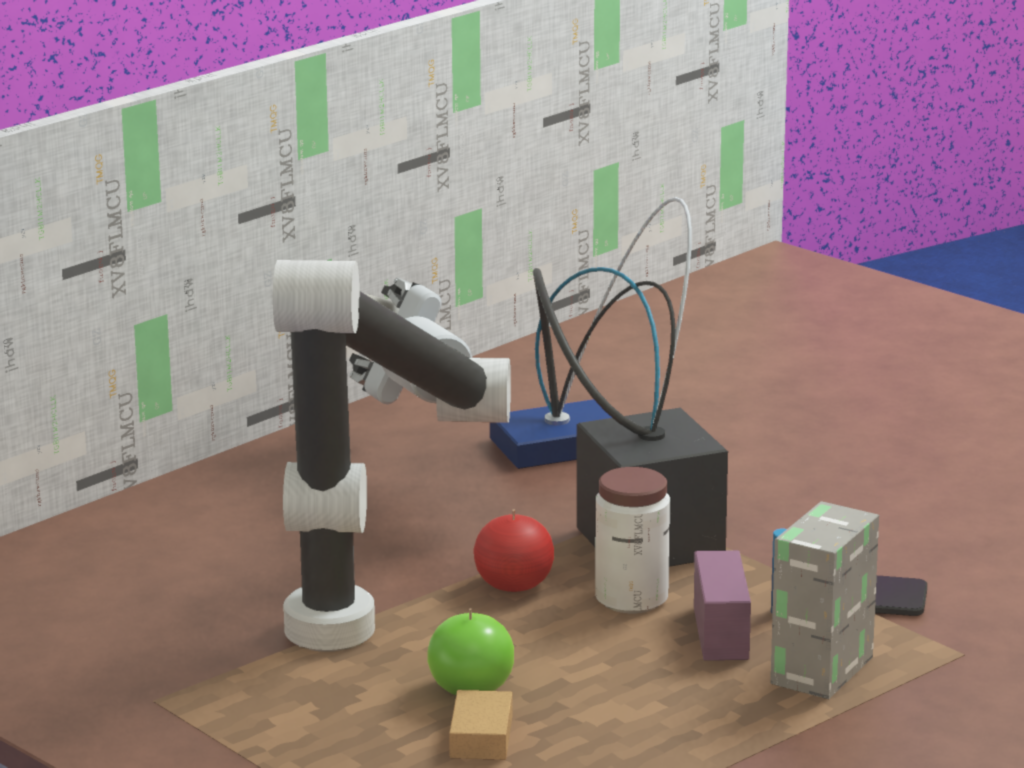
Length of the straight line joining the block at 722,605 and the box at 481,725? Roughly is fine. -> roughly 0.3 m
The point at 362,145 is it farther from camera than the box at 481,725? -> yes
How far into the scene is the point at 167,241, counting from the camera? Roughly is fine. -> roughly 3.1 m
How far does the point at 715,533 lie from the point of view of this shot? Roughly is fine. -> roughly 3.0 m
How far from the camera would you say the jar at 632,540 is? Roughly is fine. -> roughly 2.8 m
